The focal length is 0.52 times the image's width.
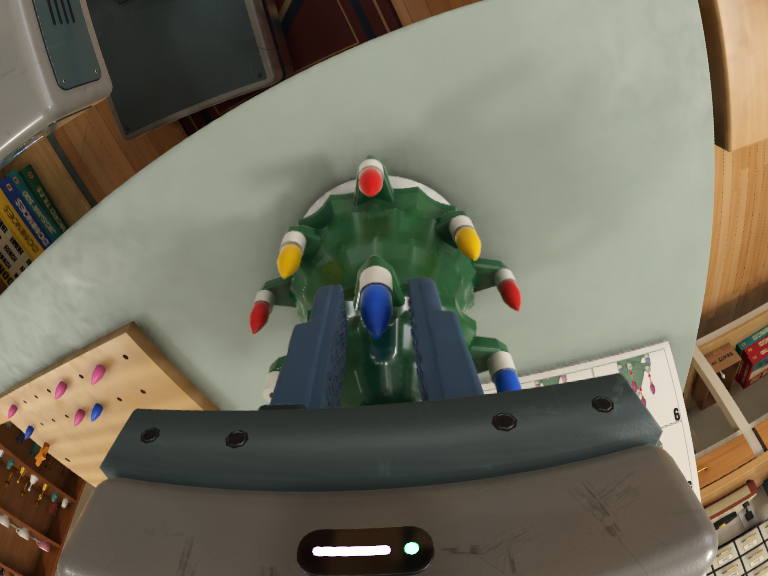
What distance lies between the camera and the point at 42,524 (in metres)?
1.659

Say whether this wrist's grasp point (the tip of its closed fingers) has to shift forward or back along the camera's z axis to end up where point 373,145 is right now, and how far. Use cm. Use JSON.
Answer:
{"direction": "forward", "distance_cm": 9.7}

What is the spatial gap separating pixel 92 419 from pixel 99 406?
0.020m

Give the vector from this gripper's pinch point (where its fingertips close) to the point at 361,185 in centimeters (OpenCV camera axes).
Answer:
(-0.9, -6.0, 4.1)

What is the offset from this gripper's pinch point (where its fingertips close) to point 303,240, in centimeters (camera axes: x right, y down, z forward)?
(-4.5, -3.5, 7.1)

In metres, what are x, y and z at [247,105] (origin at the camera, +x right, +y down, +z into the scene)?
(-0.092, -0.123, 0.240)

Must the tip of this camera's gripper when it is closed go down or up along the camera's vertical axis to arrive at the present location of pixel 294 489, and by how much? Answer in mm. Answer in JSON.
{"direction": "down", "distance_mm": 28}

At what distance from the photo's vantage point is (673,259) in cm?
32.2

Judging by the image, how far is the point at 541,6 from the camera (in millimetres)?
202

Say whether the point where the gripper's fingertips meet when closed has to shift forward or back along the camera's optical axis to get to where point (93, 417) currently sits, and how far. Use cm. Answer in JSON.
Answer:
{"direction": "forward", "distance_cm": 22.3}

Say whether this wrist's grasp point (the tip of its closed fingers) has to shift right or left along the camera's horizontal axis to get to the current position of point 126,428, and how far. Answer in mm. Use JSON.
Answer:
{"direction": "left", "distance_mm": 53}

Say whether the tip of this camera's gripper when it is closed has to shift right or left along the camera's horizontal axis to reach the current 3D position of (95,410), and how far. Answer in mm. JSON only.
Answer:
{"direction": "left", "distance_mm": 358}

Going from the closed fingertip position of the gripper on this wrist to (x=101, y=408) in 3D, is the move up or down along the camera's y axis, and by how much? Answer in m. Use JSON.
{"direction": "down", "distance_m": 0.146}

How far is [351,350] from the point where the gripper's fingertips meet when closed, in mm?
32

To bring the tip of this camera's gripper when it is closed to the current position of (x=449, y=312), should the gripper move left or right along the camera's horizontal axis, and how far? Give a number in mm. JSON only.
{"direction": "right", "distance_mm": 25}

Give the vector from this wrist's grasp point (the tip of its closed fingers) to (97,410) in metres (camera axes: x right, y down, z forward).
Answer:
(-0.356, 0.147, 0.231)

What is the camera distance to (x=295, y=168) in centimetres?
26.9

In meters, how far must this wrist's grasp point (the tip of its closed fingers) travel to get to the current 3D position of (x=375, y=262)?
0.022
